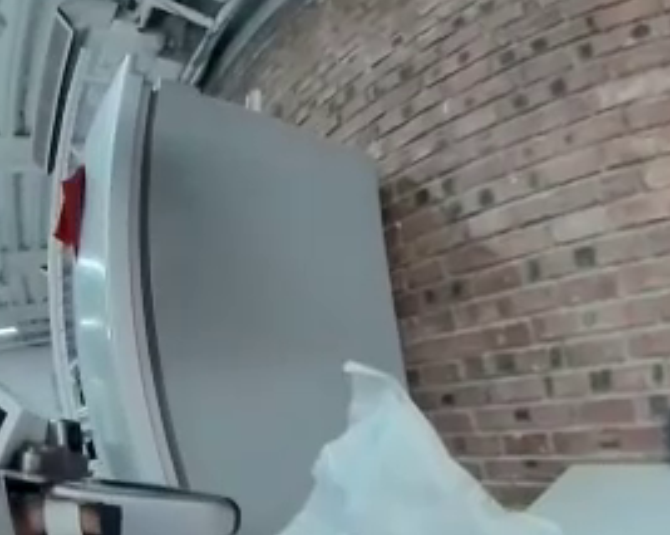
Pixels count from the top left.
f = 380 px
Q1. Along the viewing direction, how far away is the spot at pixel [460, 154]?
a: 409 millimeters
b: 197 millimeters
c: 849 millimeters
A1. c

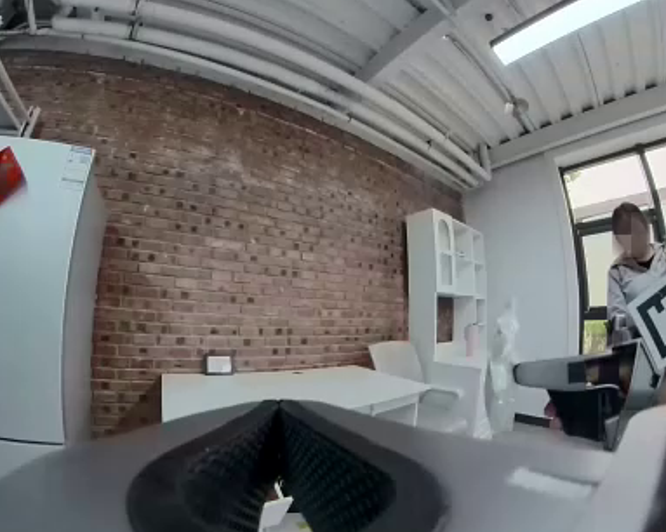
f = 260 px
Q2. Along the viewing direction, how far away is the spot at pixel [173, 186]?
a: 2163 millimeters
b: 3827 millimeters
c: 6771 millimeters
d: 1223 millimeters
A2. d

